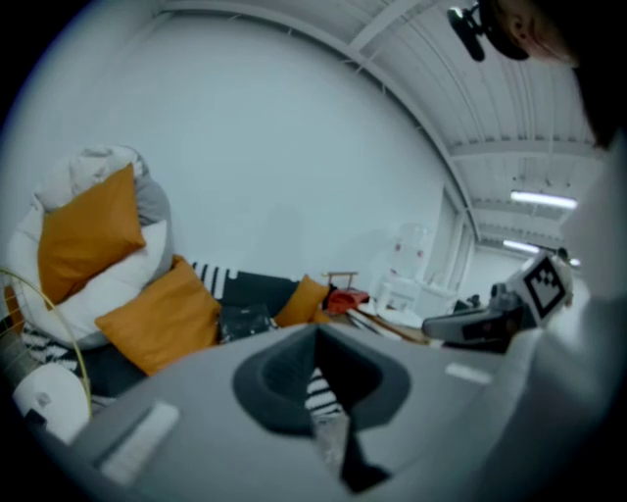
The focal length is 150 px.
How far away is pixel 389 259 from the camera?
1.421m

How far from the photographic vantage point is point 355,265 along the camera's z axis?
1218 mm

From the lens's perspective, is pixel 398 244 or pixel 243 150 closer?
pixel 243 150

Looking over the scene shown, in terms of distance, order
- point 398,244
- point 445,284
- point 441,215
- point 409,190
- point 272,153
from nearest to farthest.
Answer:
point 272,153 < point 398,244 < point 409,190 < point 441,215 < point 445,284

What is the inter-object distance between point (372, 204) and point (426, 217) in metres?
1.104

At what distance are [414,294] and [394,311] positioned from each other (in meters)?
0.420

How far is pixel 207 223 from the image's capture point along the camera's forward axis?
706 mm

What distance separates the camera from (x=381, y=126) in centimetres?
111.0

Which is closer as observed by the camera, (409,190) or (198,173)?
(198,173)

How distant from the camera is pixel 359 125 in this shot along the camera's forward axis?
3.291 ft

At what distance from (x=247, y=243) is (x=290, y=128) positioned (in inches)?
31.21

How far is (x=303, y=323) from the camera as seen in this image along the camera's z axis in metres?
0.797

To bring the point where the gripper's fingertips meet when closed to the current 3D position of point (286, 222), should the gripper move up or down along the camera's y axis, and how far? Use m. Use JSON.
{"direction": "up", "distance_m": 0.238}

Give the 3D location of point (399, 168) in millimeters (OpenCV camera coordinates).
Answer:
(875, -863, 1286)

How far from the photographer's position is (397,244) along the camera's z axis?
45.78 inches

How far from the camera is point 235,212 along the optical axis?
0.765 m

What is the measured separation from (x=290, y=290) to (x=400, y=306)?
0.870m

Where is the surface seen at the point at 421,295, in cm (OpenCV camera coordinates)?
(152.1, 62.7, 178.3)

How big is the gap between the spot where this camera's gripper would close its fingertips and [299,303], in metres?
0.758

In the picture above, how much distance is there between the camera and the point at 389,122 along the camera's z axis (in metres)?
1.144

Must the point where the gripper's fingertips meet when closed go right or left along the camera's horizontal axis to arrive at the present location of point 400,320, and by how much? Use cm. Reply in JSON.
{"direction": "right", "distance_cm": 44.7}

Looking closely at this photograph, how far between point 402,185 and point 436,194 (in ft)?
3.259

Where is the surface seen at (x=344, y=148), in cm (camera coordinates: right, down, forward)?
(22.8, -79.0, 98.6)

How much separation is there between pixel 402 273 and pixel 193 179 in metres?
1.569

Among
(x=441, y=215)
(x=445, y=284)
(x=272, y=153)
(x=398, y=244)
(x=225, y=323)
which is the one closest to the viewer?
(x=225, y=323)

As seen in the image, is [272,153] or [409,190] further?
[409,190]

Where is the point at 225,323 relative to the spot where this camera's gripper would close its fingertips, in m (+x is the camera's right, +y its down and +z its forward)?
(-0.377, 0.245, 0.416)
